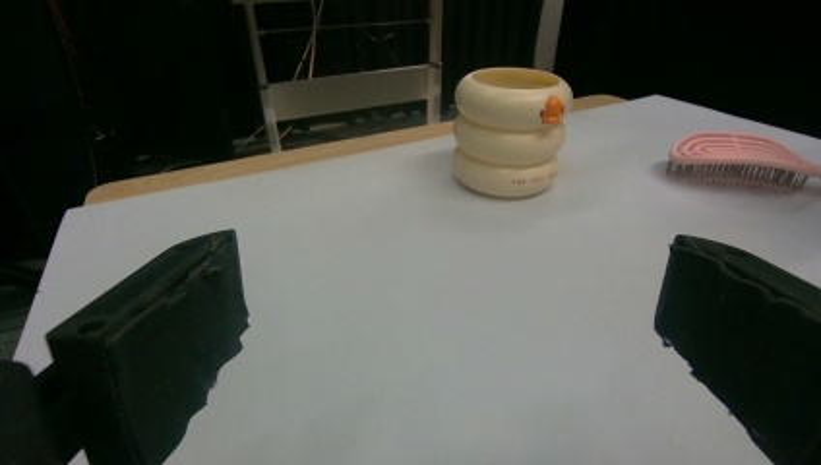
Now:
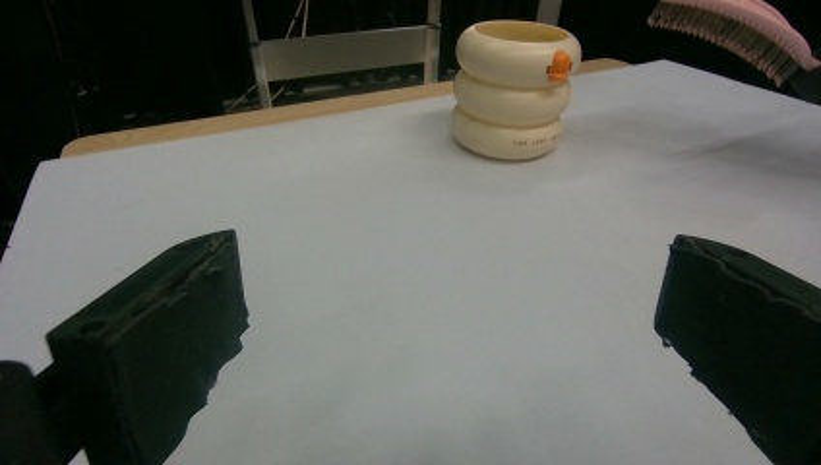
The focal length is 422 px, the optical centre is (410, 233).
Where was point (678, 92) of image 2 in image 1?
[671, 125]
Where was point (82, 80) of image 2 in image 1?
[100, 125]
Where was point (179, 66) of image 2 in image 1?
[191, 110]
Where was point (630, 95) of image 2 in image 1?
[624, 131]
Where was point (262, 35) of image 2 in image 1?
[271, 78]
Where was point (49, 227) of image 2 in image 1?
[75, 273]
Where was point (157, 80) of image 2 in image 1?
[171, 123]
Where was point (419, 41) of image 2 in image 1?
[421, 79]
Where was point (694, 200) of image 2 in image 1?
[689, 232]
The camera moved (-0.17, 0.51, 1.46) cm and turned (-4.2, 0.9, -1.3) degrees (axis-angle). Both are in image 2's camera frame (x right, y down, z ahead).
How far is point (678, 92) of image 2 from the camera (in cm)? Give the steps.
Match in image 1: (671, 125)
Lens distortion: small
Corrected for the turn = (671, 125) rotated by (4.2, -0.9, 1.3) degrees = (670, 99)
Parallax in x = 670 − 678 = -8 px, too small to triangulate
Estimated depth ≈ 53.3 cm
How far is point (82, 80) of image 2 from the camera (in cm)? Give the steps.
Match in image 1: (100, 125)
Lens distortion: small
Corrected for the turn = (100, 125) rotated by (4.2, -0.9, 1.3) degrees = (85, 82)
Parallax in x = 85 − 82 = 3 px, too small to triangulate
Estimated depth ≈ 151.9 cm
